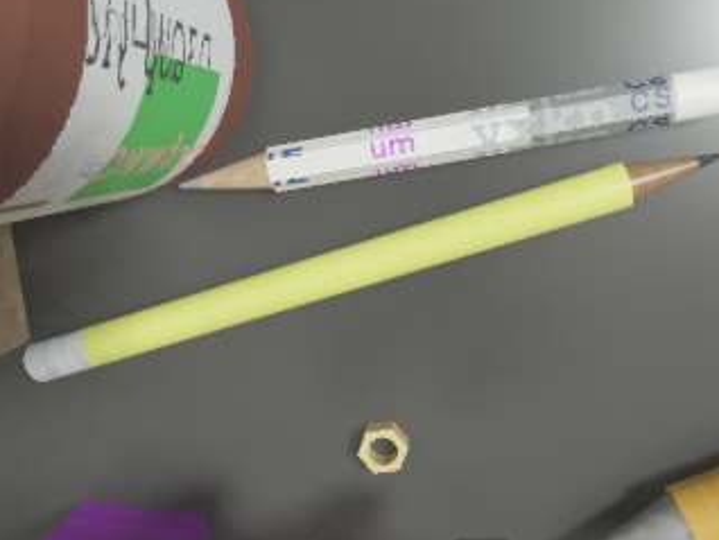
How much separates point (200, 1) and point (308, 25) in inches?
1.38

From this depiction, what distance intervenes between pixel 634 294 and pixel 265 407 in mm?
82

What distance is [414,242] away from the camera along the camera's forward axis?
5.64 inches

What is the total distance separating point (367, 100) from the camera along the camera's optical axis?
0.485ft

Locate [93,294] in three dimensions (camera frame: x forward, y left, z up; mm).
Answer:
(161, 58, -6)

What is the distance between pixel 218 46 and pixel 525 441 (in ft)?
0.331

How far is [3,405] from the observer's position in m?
0.168

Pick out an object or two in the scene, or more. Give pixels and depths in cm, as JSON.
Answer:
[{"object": "pencil", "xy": [480, 132], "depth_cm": 13.9}, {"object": "pen", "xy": [358, 265], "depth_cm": 14.5}, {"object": "nut", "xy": [380, 459], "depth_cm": 15.8}]

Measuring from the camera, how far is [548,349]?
0.153m

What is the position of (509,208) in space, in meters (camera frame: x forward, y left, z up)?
(0.141, -0.029, 0.012)

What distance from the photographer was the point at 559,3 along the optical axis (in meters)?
0.141

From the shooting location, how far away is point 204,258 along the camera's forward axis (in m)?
0.157

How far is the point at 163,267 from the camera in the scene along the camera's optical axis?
0.518 ft

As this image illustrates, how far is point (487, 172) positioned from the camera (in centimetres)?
14.8

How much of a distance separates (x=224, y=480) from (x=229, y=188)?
6.7 centimetres
